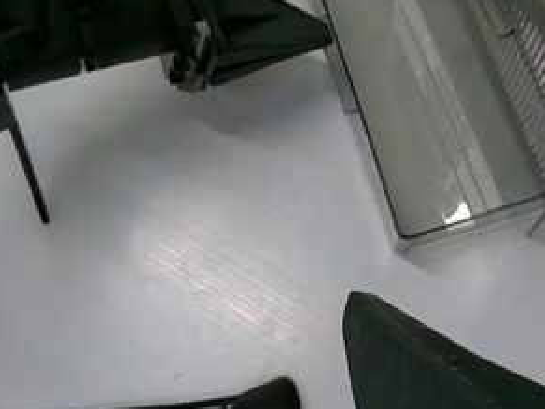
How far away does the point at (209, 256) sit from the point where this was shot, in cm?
50.8 centimetres
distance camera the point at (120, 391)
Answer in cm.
49.0 centimetres
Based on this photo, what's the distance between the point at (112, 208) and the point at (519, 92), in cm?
27.7 centimetres
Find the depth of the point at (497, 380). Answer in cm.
10.3 centimetres
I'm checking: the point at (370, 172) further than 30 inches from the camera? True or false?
False
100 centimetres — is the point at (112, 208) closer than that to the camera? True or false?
True
